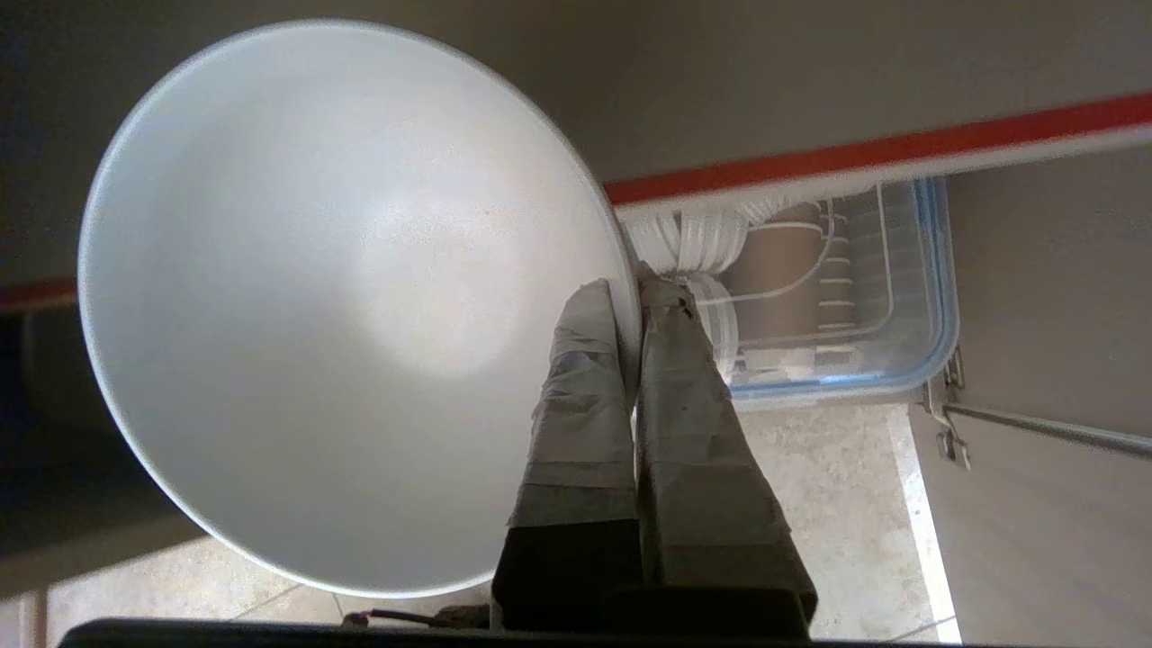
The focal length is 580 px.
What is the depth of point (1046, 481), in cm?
31.7
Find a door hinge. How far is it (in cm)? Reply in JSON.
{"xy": [954, 448], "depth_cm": 45.5}
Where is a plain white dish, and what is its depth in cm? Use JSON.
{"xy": [349, 232], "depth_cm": 16.3}
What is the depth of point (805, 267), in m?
0.399
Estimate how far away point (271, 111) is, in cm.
12.9
